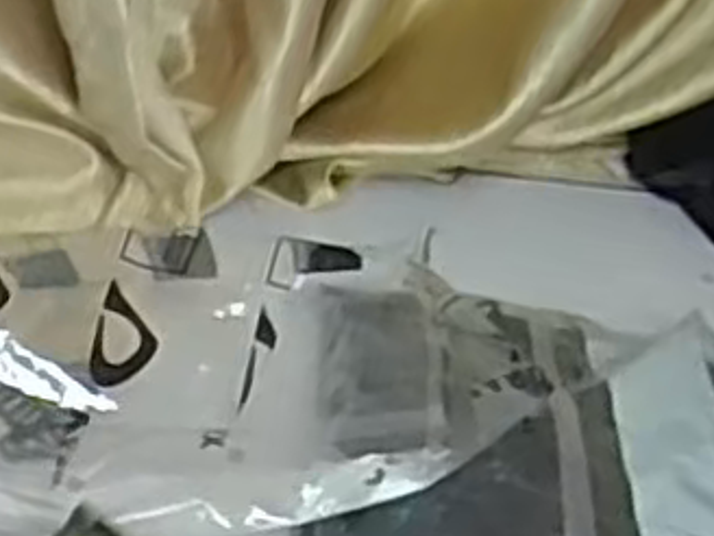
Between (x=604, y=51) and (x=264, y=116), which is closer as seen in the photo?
(x=264, y=116)

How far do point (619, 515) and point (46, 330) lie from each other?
36.1cm

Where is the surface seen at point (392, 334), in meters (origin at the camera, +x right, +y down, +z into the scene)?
(0.020, 0.039, 0.817)

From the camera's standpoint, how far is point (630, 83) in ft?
3.645

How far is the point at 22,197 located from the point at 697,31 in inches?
20.63

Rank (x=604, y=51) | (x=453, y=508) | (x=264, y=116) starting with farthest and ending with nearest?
(x=604, y=51), (x=264, y=116), (x=453, y=508)

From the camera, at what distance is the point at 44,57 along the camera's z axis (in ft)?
2.921

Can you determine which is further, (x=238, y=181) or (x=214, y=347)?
(x=238, y=181)

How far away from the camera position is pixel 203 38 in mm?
1016

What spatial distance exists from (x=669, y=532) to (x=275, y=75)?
39.8 centimetres

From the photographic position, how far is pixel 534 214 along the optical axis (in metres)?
1.068

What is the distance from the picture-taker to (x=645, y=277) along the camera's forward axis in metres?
1.044

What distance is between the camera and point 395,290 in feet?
2.750

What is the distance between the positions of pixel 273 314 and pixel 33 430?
15.3 cm

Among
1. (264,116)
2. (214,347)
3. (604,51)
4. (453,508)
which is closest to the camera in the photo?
(453,508)

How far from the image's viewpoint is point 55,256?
857 mm

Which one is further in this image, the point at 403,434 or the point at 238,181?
the point at 238,181

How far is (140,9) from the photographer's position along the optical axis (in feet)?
3.275

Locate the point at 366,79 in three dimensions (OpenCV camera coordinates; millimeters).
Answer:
(5, -139, 1042)

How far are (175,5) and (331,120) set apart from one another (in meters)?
0.144

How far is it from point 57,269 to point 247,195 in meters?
0.207

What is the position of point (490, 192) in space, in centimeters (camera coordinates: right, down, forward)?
(9.8, -5.6, 107.4)

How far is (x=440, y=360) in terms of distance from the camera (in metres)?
0.782
